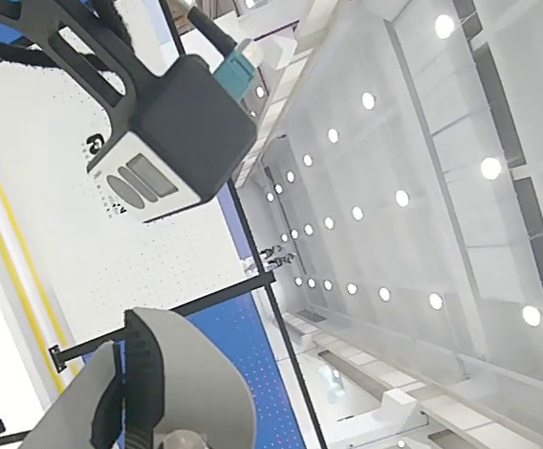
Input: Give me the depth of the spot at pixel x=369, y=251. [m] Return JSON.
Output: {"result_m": 4.98}
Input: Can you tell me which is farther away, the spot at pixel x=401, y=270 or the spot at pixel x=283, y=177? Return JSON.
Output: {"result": "spot at pixel x=283, y=177"}
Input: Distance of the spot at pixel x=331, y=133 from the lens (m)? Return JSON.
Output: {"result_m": 4.82}
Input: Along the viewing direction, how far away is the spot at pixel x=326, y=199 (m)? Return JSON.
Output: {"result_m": 5.37}
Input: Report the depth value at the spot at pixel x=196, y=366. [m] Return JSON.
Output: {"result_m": 0.09}
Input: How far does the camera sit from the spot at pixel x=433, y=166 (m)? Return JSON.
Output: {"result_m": 3.80}
